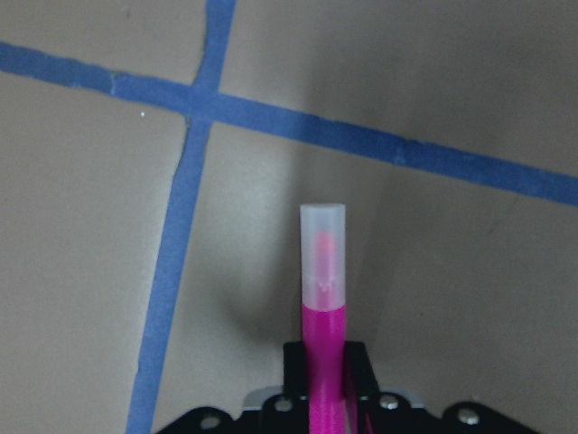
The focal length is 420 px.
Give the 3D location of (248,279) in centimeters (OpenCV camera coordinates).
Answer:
(-1.7, 2.5, 16.2)

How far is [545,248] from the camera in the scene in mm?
152

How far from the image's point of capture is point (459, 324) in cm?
15.7

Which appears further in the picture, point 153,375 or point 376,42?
point 153,375

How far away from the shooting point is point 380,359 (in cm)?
16.2

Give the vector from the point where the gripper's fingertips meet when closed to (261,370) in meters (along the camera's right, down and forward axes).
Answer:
(-0.024, 0.003, 0.007)

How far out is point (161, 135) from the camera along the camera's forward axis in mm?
155

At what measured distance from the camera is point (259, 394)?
12.9 centimetres

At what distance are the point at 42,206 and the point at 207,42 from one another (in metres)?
0.089

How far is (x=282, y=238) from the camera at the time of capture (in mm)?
159

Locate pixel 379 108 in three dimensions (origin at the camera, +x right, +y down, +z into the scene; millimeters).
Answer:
(31, -38, 150)

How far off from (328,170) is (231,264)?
52 millimetres

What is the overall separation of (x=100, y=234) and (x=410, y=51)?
13.4 cm

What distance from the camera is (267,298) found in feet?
0.534

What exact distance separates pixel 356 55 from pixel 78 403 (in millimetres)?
178

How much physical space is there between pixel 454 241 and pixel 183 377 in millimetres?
119

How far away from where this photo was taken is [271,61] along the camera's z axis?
0.149 meters

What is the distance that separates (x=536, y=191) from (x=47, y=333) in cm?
19.7

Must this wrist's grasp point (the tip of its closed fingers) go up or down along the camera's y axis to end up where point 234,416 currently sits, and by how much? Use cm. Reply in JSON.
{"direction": "down", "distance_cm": 2.4}

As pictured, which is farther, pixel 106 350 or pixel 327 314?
pixel 106 350

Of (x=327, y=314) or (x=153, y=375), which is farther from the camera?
(x=153, y=375)

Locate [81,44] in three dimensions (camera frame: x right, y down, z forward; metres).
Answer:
(-0.077, -0.062, 0.151)

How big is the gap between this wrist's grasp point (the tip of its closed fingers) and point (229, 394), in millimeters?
41

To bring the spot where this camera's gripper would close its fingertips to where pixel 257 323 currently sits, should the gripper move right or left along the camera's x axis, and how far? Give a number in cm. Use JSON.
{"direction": "left", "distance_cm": 2.6}

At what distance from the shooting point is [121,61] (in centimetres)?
15.1
